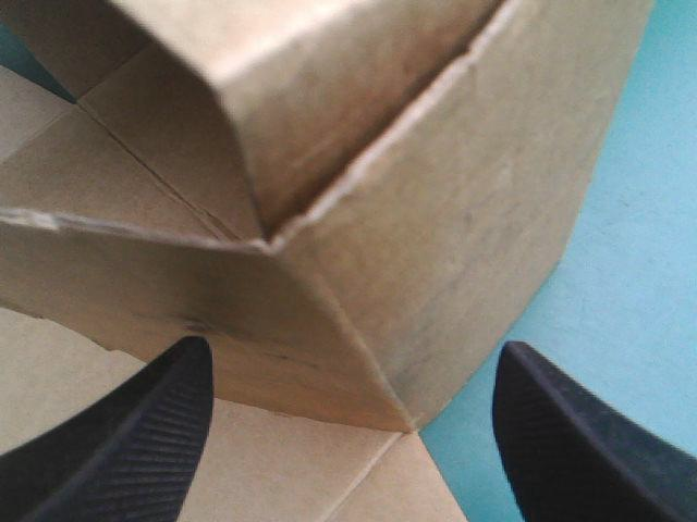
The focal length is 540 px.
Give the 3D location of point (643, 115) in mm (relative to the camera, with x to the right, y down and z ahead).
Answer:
(141, -57, 259)

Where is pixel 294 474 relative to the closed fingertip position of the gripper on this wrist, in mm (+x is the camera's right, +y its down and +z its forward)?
(-22, 62, 91)

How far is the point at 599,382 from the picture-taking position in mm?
215

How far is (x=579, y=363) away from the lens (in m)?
0.219

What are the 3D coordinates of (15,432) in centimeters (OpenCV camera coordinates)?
(-15.1, 9.0, 24.8)

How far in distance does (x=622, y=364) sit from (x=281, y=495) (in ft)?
0.472

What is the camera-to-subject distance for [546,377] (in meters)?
0.100

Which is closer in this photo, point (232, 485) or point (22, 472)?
point (22, 472)

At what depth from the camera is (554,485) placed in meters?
0.091

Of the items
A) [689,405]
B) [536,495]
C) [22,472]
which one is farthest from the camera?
[689,405]

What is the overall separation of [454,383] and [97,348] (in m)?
0.169

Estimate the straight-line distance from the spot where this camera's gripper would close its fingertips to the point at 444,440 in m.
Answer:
0.113

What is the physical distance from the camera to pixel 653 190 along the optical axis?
243mm

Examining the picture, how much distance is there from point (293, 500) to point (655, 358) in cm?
15.2

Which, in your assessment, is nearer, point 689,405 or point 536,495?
point 536,495

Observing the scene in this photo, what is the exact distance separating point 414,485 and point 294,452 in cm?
4.9

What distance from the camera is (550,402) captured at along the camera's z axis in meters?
0.093

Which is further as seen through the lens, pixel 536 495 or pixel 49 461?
pixel 536 495

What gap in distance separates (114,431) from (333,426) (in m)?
0.150

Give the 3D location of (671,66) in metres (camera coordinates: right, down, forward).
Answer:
(0.159, -0.083, 0.266)

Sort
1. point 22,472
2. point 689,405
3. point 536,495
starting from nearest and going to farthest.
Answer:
point 22,472
point 536,495
point 689,405

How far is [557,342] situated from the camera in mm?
224

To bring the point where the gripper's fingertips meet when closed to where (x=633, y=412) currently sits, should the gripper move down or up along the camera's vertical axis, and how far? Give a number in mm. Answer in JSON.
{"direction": "down", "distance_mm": 36}

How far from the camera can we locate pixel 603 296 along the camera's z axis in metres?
0.229

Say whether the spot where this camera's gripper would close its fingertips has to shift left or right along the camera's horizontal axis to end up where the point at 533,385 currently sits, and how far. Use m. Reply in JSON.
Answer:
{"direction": "right", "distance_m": 0.033}

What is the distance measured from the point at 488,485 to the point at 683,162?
6.53 inches

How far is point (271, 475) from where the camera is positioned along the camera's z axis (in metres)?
0.214
